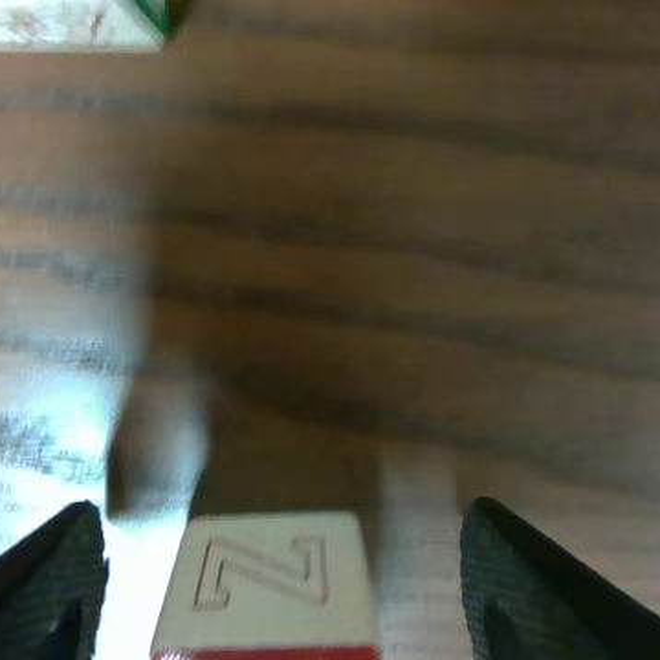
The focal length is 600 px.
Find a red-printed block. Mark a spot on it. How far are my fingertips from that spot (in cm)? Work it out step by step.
Where the fingertips would meet: at (273, 545), depth ≈ 9.5 cm
Red-printed block: at (270, 602), depth ≈ 8.1 cm
Forward = object depth − fingertip depth = 8.1 − 9.5 = -1.4 cm
Right of the fingertips ≈ 0.0 cm
Down from the fingertips ≈ 0.3 cm
Total distance = √(forward² + right² + down²) = √((-1.4)² + 0.0² + 0.3²) = 1.4 cm
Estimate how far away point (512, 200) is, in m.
0.090
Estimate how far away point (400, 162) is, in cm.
8.9
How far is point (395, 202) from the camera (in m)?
0.090
